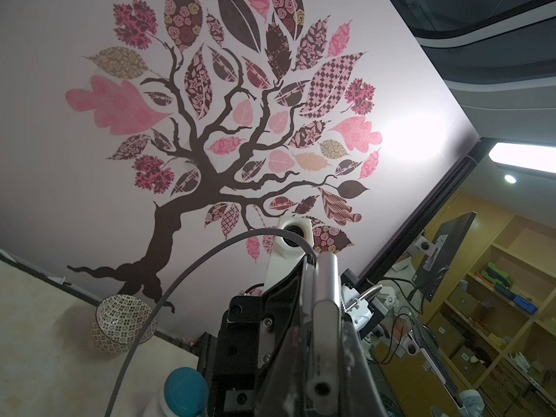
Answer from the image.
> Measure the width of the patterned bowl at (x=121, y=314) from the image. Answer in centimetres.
8.4 centimetres
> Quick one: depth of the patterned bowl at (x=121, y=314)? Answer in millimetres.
522 millimetres
